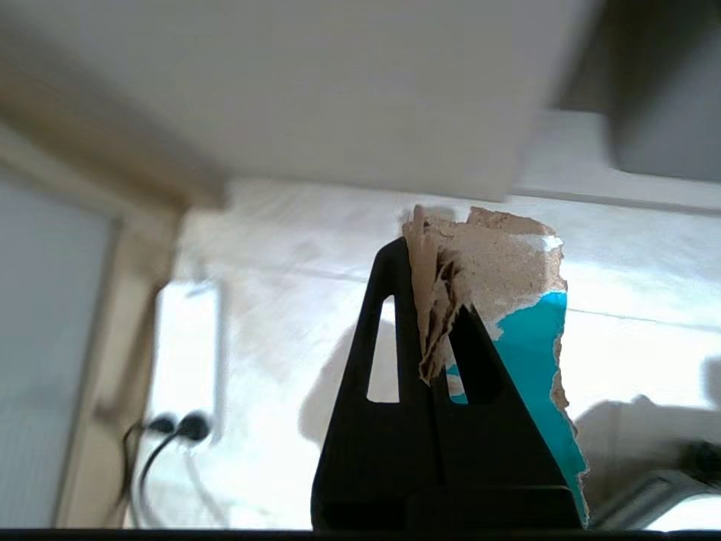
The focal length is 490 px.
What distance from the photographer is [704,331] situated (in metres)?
0.618

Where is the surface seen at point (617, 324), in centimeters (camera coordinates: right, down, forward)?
(34.2, 7.2, 63.8)

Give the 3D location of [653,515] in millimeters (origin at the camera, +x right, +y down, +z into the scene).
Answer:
(229, 191, 370)

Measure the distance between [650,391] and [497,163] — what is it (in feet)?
1.200

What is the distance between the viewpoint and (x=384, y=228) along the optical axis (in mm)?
715

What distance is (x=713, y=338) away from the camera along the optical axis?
615mm

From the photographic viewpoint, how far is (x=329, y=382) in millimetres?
711

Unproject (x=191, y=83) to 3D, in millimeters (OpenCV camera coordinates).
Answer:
(-142, -158, 412)

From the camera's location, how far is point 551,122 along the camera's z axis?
658 mm

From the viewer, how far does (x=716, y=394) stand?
601 millimetres

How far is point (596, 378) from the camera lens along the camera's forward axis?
24.83 inches

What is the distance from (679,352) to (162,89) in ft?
2.202

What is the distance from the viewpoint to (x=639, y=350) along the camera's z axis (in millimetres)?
628

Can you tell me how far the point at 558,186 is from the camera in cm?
63.9
